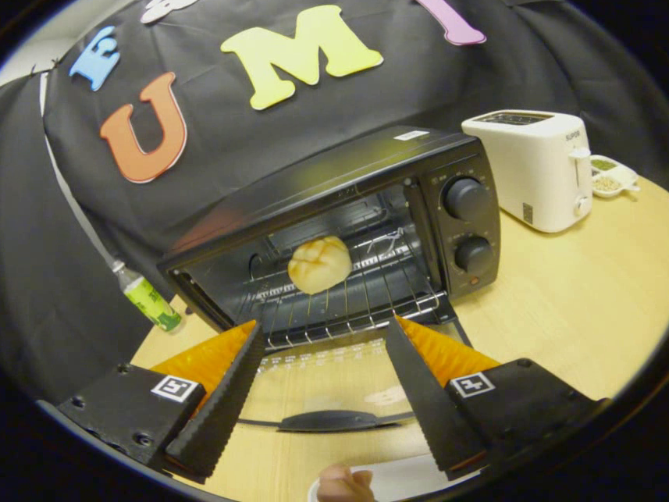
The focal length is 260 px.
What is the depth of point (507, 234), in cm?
29.6
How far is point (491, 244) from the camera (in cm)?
19.1
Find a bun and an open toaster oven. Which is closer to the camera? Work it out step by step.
Bun: pixel (319, 263), depth ≈ 25.3 cm
Open toaster oven: pixel (357, 236), depth ≈ 41.0 cm
Depths: 25.3 < 41.0
Answer: bun
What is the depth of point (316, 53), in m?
0.485
